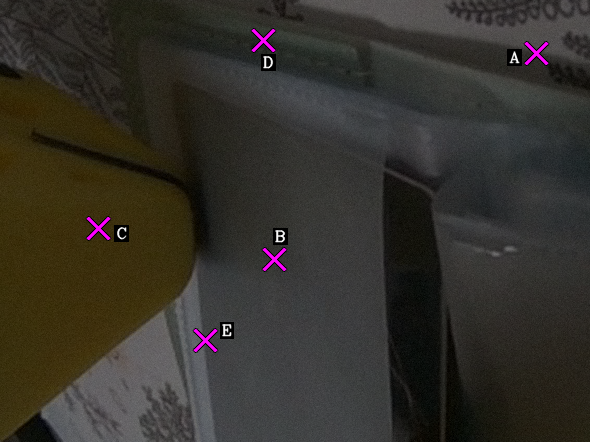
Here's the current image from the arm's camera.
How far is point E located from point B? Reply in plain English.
Best guess: 0.04 m.
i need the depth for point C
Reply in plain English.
It's about 0.10 m away.
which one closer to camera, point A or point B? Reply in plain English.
Point A is closest.
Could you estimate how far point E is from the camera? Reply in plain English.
0.15 m or so.
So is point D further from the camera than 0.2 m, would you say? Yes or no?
no
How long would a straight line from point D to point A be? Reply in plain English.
About 0.04 m, straight-line.
